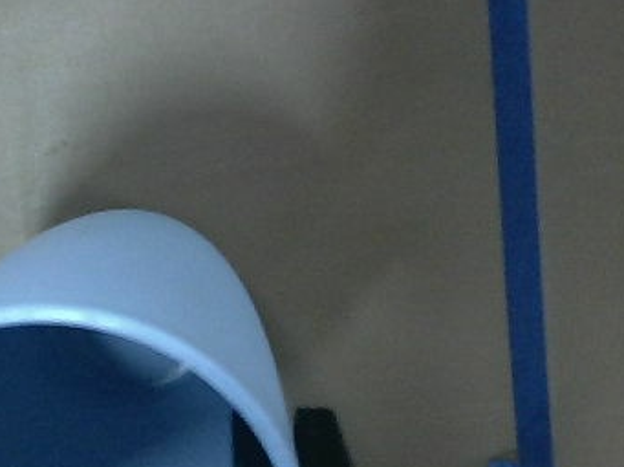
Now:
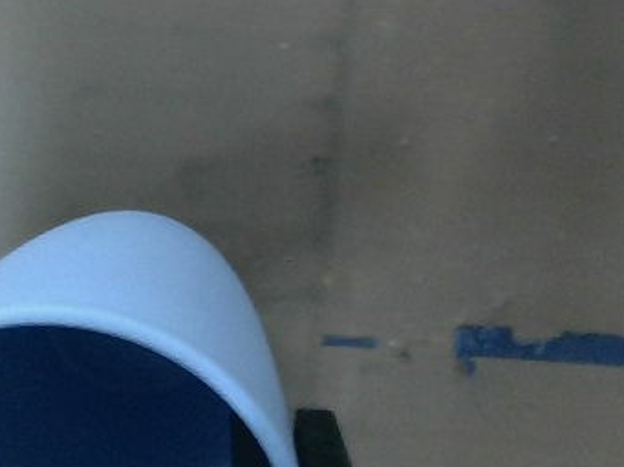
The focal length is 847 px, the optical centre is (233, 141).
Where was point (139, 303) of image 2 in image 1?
moved
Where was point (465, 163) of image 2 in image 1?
out of view
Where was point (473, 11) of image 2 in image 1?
out of view
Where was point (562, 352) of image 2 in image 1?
out of view
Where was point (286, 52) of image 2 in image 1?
out of view
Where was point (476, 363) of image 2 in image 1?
out of view
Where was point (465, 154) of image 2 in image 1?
out of view
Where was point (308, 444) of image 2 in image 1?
on the gripper
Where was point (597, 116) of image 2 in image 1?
out of view
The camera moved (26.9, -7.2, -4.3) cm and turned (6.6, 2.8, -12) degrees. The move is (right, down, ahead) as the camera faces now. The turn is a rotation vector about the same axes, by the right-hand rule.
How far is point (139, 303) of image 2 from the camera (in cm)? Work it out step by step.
Same point in image 1: it moved, so can't triangulate
Depth by eye ≈ 16.4 cm
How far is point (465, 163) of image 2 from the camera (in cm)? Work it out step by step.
Same point in image 1: out of view, so can't triangulate
Depth by eye ≈ 25.7 cm
